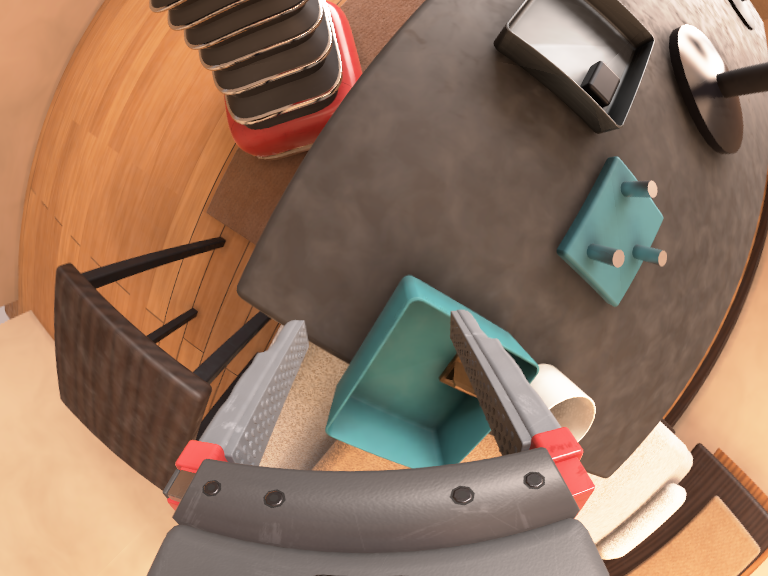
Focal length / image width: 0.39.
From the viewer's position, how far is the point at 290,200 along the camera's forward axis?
1.040ft

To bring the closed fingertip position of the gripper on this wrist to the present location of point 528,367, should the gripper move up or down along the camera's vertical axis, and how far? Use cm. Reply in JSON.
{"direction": "down", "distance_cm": 6.2}

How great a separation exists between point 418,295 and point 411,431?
217 mm

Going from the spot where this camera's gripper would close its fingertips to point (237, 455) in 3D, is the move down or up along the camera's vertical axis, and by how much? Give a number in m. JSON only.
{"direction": "down", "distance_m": 0.026}

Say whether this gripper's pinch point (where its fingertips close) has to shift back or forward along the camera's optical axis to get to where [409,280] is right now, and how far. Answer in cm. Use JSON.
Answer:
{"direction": "forward", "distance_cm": 14.4}

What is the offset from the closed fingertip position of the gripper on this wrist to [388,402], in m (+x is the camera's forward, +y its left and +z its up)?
(0.213, -0.009, -0.129)

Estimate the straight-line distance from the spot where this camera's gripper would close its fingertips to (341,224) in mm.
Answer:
188

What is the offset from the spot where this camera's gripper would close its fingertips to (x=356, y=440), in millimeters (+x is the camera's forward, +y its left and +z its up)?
(137, 27, -146)

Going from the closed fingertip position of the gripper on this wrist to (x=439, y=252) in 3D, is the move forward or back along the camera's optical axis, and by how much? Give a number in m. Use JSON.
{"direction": "forward", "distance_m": 0.165}

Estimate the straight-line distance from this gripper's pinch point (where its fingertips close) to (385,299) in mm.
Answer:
180

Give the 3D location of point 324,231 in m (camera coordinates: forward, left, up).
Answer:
(0.326, 0.066, 0.063)

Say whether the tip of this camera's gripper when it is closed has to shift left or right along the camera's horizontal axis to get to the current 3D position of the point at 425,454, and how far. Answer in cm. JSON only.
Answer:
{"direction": "right", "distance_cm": 5.6}

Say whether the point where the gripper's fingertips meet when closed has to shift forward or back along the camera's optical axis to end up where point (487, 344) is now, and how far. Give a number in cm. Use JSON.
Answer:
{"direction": "back", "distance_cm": 4.5}

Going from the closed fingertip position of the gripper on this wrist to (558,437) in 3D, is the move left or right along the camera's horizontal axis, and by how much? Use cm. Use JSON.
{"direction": "right", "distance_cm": 5.1}

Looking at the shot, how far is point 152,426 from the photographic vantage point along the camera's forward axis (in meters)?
0.426

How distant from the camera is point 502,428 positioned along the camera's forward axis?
84 mm

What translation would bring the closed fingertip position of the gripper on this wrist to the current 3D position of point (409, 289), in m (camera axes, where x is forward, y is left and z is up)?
(0.113, -0.027, 0.022)

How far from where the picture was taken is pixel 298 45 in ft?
1.812

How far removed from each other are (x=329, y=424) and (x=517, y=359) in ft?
0.720

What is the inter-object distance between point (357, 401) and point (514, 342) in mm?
210
